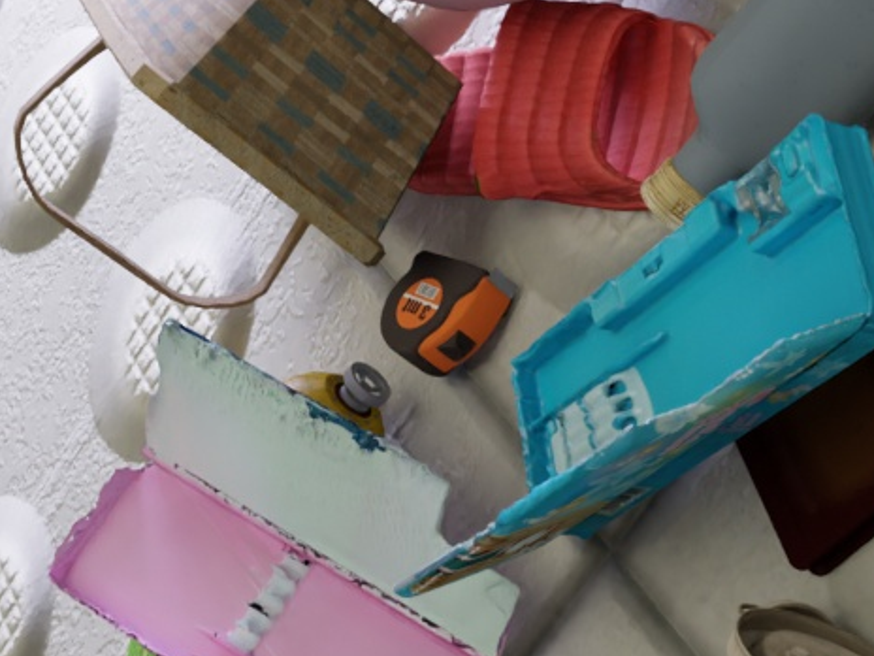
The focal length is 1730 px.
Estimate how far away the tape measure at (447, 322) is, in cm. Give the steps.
Opposite edges: (481, 267), (414, 367)
True size ≈ 6.1 cm
Apparent size = √((481 − 414)² + (367 − 267)²) = 120 px
Distance = focal length × true size / apparent size = 1730 × 6.1 / 120 = 87.9 cm
